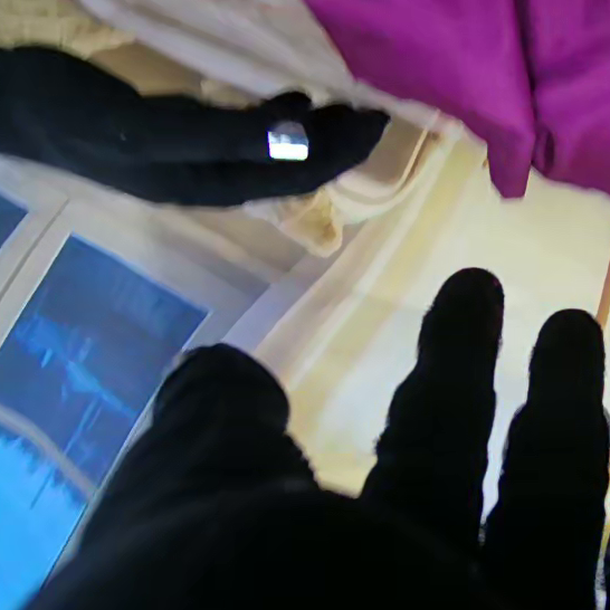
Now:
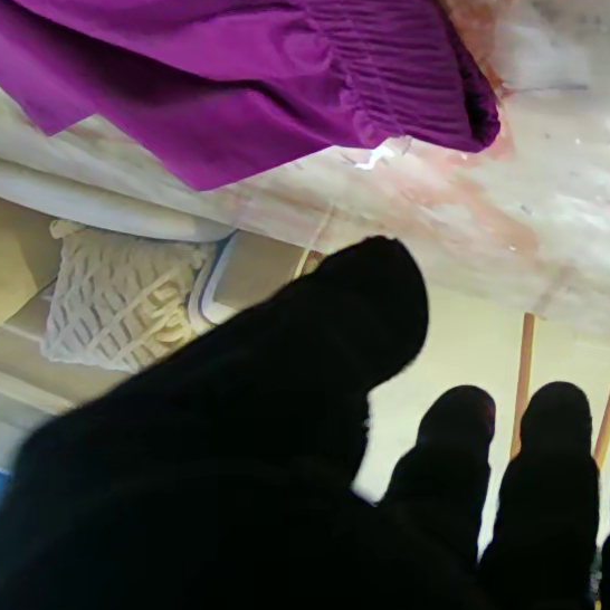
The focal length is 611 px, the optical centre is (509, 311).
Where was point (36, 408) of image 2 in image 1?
[201, 244]
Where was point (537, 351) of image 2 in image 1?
out of view
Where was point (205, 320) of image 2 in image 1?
[335, 181]
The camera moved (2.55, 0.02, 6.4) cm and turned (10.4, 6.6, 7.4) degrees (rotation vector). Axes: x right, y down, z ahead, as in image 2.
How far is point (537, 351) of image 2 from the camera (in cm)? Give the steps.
Match in image 1: out of view, so can't triangulate
Estimated depth ≈ 58.0 cm
